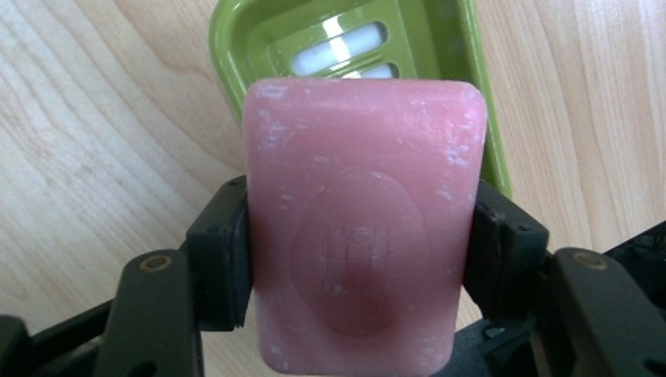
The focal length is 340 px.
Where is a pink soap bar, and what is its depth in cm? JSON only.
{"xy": [363, 145], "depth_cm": 7.3}
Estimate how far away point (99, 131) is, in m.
0.145
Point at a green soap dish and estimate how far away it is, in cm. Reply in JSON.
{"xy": [343, 38], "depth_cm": 14.2}
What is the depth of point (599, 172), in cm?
18.7
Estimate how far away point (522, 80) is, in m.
0.165
